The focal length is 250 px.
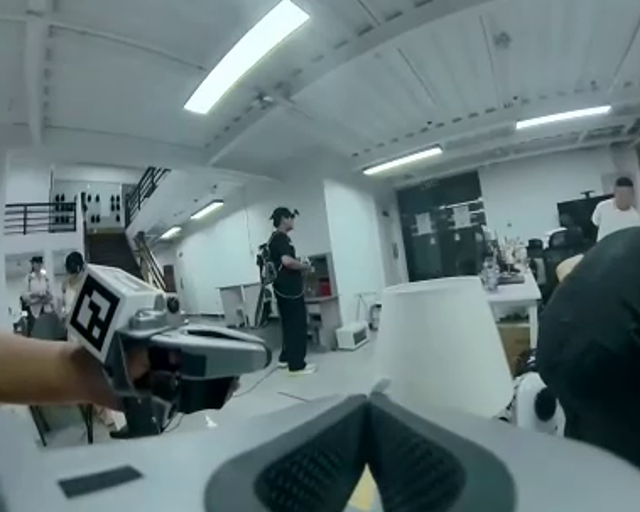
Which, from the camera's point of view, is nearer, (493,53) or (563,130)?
(493,53)

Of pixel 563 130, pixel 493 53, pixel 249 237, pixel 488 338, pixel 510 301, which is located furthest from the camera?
pixel 249 237

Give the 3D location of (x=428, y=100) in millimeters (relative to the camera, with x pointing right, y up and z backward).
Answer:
(1231, 1902, -2635)

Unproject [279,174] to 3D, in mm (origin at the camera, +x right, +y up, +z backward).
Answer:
(-711, 1382, -4329)

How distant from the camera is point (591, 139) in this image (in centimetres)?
264.9

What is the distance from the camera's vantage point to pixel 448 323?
0.889 ft

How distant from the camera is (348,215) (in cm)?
407.4

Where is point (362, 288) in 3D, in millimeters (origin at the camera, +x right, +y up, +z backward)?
(672, -517, -4031)

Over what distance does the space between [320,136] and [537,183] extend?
3.91m

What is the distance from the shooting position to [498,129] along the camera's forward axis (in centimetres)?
322.3

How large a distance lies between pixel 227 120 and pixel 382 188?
3248 millimetres

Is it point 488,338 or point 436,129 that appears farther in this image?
point 436,129

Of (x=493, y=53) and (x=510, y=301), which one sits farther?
(x=493, y=53)

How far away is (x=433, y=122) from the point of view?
3143 millimetres

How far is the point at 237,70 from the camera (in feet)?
5.07

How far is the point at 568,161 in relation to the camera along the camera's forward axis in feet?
10.28

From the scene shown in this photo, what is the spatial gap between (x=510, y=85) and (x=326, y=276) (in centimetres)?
346.7

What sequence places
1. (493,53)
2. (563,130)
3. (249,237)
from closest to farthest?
(493,53) → (563,130) → (249,237)

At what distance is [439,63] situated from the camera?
1.99 metres

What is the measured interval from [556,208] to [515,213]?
0.76 metres

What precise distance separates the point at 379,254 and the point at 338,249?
1096mm

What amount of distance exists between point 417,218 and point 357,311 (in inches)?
97.21

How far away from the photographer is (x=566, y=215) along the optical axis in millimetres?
3032
